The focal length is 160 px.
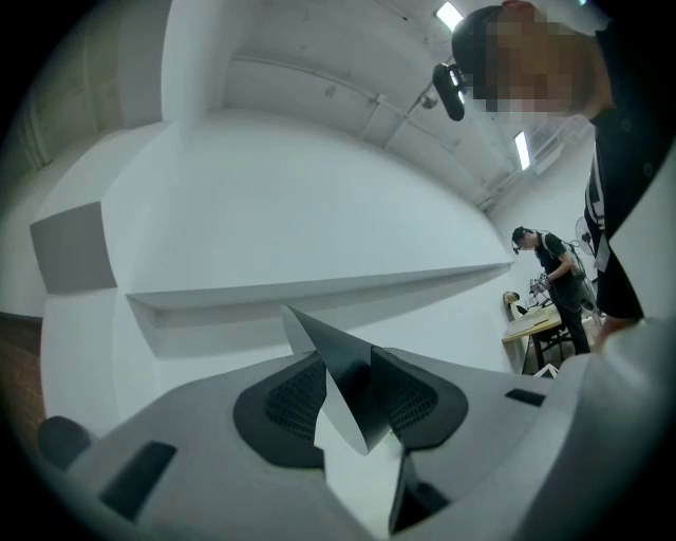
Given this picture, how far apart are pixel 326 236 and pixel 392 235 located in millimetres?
318

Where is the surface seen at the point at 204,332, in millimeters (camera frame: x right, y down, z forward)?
(-409, 187, 374)

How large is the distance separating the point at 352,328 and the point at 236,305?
41.7 cm

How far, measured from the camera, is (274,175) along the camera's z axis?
0.566 metres

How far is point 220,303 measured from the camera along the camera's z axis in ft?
1.339

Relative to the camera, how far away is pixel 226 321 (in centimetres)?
41.8

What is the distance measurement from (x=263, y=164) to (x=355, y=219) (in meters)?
0.471

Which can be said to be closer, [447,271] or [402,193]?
[447,271]

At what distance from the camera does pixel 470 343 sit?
0.839m

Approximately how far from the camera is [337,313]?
0.591 metres

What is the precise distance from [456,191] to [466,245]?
5.100 feet

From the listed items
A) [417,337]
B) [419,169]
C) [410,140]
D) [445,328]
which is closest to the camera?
[417,337]

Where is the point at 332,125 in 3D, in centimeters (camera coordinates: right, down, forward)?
(-7.5, -124.3, 108.6)

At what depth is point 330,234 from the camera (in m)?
0.534

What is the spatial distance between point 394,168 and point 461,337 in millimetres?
1356

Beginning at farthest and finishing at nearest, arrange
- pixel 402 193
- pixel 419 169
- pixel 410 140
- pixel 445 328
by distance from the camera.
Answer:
pixel 419 169 > pixel 410 140 > pixel 402 193 > pixel 445 328

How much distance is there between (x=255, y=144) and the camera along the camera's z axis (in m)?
0.631

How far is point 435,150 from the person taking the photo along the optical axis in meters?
1.377

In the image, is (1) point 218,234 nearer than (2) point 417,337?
Yes

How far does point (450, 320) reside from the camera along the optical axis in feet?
2.782

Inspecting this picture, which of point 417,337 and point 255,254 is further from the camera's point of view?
point 417,337

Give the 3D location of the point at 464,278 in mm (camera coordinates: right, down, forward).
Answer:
(1076, 72, 1192)

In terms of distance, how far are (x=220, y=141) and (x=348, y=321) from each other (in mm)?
1058
